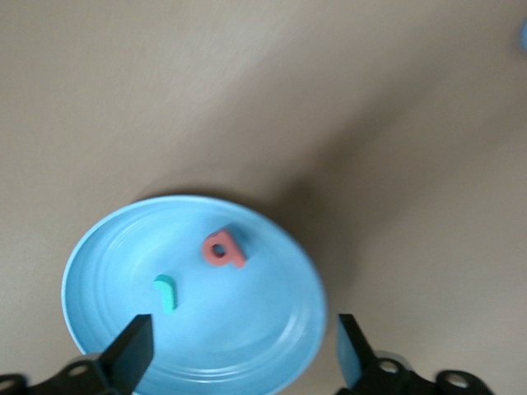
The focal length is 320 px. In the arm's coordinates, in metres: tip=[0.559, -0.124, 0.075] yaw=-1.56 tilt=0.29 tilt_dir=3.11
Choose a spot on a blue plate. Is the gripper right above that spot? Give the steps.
Blue plate: at (242, 332)
Going straight down, the gripper lands at: (252, 251)
Offset right in the image ≈ -0.011 m
Offset up in the image ≈ -0.076 m
Image right, in the arm's axes = (cos(yaw), sin(yaw)) = (cos(-1.56), sin(-1.56)) = (0.011, -1.000)
Image up, in the arm's axes = (-sin(yaw), cos(yaw)) = (1.000, 0.011)
Move = offset right · image right + offset up · image up = -0.011 · (0.011, -1.000) + (-0.076) · (1.000, 0.011) = (-0.076, 0.010) m
Target = tip + move = (0.559, -0.124) + (-0.076, 0.010) = (0.483, -0.114) m
Length of the move = √((-0.076)² + 0.010²) = 0.077 m
Lined up (within 0.02 m)? 0.077 ≥ 0.02, so no
